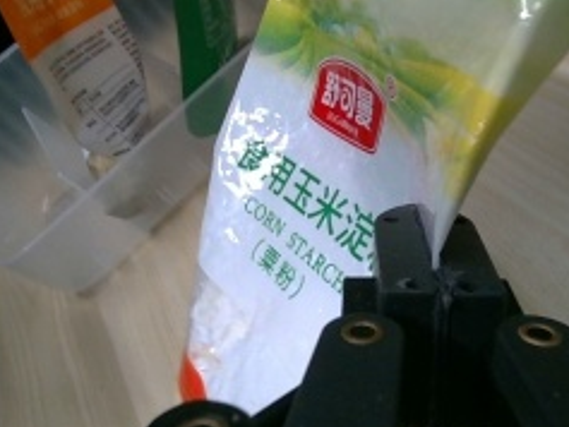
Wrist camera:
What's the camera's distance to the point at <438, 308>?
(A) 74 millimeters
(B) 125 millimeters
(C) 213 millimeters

A

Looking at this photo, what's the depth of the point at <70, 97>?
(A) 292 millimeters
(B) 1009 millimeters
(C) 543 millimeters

A

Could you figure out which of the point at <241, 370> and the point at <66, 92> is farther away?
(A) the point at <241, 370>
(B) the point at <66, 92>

B

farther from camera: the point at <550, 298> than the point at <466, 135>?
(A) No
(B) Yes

B

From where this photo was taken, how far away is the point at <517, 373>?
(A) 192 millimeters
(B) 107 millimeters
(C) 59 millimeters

C

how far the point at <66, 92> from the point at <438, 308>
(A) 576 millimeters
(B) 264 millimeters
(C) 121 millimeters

B

